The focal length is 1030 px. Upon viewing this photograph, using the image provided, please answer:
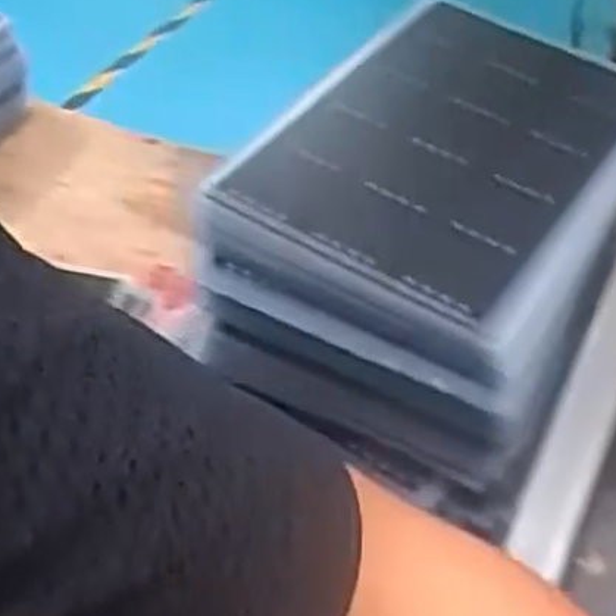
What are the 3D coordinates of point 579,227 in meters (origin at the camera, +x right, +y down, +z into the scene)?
(0.152, -0.044, 0.563)

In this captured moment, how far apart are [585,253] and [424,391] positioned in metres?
0.119

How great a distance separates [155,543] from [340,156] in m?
0.408

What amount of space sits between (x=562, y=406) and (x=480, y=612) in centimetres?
28.9

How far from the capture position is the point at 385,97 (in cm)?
65.7

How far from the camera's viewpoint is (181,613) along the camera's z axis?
24.0cm

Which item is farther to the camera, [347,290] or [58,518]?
[347,290]

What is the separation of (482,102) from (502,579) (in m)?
0.422

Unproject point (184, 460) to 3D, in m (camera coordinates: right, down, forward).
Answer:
(-0.028, 0.035, 0.253)

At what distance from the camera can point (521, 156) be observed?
61.1cm

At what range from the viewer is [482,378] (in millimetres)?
536

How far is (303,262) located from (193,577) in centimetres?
33.5

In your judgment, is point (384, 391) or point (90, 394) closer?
point (90, 394)

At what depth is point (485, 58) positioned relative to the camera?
2.253 feet

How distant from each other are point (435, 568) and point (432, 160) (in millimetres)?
362

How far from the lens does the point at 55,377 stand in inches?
9.18

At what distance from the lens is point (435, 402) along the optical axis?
550 mm

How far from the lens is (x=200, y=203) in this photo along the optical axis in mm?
590

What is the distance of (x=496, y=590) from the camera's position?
11.10 inches

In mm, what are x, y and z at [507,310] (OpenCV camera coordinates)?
(104, 2, 530)

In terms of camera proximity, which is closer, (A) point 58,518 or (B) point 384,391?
(A) point 58,518
